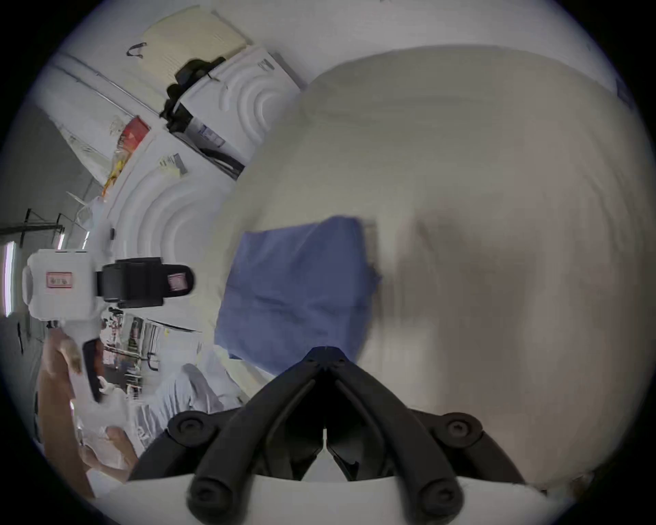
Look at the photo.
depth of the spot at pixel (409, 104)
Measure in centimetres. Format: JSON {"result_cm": 24.5}
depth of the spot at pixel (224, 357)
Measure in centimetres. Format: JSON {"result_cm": 31.3}
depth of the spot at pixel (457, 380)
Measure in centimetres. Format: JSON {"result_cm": 11.6}
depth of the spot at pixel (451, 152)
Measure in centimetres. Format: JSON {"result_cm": 18.0}
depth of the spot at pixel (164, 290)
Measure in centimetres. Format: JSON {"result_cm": 17.5}
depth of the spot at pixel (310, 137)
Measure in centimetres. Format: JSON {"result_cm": 36.2}
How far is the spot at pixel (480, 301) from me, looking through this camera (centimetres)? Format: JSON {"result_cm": 12.8}
